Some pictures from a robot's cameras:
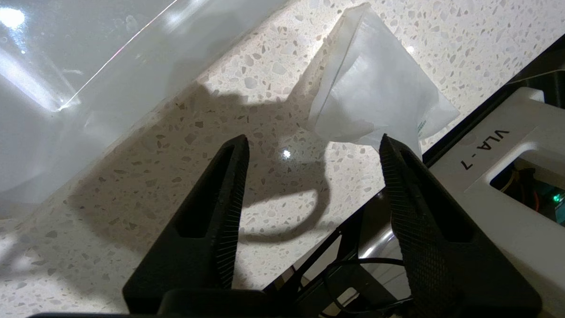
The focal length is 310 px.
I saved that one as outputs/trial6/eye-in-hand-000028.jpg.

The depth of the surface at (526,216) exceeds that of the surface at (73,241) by 4.4 inches.
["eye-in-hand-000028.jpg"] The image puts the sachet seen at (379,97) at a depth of 6.4 inches.
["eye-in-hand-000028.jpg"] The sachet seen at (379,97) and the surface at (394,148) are 2.0 inches apart.
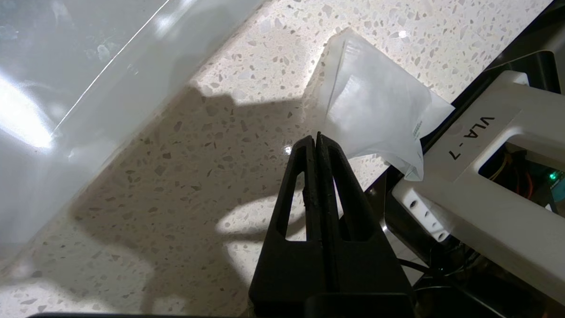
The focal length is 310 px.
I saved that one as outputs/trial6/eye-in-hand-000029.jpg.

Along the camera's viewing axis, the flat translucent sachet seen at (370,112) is 6.2 inches out.
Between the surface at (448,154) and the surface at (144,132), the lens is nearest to the surface at (144,132).
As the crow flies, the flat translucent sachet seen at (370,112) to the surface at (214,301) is 5.9 inches.
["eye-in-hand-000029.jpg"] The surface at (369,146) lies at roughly 6.4 inches from the camera.
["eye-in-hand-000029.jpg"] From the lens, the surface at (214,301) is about 7.7 inches away.
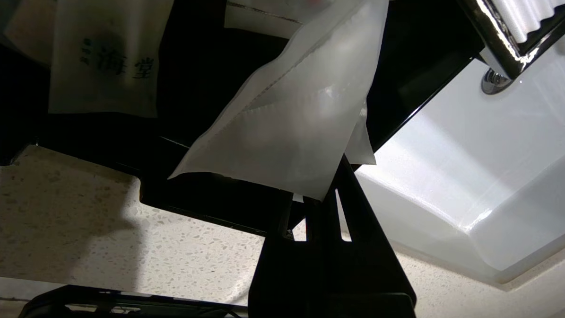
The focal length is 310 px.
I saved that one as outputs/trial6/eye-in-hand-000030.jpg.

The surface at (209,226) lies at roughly 8.8 inches from the camera.
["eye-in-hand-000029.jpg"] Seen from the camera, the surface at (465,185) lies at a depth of 11.5 inches.
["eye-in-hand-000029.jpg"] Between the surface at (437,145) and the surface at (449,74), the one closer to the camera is the surface at (449,74).
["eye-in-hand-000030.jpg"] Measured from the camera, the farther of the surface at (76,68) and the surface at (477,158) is the surface at (477,158).
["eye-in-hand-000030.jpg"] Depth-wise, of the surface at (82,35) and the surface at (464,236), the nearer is the surface at (82,35).
